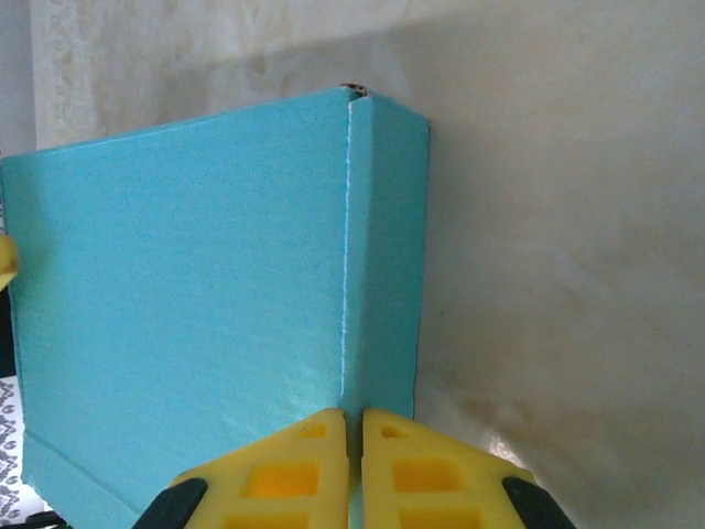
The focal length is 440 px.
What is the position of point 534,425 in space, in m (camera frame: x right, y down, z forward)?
(0.037, 0.032, 0.089)

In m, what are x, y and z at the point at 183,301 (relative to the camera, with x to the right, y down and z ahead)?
(-0.049, 0.009, 0.125)

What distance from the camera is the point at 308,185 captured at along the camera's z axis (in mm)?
93

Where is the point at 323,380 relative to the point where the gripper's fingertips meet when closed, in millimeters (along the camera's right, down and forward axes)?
(-7, -11, 1)

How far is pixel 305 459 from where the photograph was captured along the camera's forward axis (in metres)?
0.07

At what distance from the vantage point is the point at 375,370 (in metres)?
0.09

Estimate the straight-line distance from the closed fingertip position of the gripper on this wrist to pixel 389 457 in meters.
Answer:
0.02

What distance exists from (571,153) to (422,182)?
0.105ft

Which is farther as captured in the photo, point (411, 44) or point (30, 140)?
point (30, 140)

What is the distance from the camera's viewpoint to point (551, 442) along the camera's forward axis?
0.283 ft

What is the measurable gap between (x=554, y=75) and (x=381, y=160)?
3.6 centimetres

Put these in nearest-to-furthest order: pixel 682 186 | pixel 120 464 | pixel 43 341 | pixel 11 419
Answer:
1. pixel 682 186
2. pixel 120 464
3. pixel 43 341
4. pixel 11 419

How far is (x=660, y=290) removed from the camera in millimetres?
71

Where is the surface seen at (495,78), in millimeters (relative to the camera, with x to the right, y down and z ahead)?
(30, -40, 91)

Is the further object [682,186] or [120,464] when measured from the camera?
[120,464]

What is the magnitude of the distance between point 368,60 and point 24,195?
168 mm

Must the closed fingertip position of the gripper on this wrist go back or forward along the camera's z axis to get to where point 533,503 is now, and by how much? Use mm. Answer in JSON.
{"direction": "back", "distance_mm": 36}

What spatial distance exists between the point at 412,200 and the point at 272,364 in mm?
51

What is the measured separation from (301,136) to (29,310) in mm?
184

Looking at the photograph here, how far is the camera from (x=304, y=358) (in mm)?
98

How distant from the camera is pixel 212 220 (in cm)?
11.4

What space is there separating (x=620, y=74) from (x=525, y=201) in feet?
0.09

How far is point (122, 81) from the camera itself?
0.913 feet

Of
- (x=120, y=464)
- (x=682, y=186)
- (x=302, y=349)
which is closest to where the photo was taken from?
(x=682, y=186)

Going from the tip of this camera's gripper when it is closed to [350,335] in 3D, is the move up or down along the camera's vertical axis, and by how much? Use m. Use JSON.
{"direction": "up", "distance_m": 0.022}

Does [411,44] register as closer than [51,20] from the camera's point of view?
Yes

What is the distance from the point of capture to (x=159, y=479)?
0.14 m
